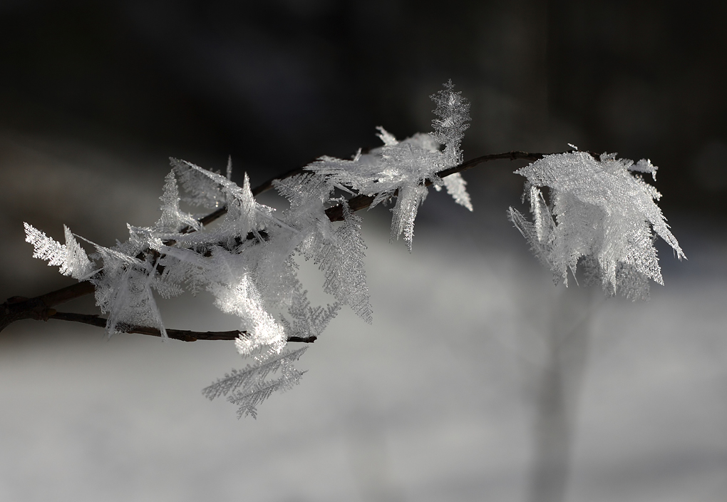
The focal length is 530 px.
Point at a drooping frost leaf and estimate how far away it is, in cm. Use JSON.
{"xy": [596, 219], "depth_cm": 8.8}
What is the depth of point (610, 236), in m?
0.086
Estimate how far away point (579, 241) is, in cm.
9.0
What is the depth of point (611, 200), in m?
0.084
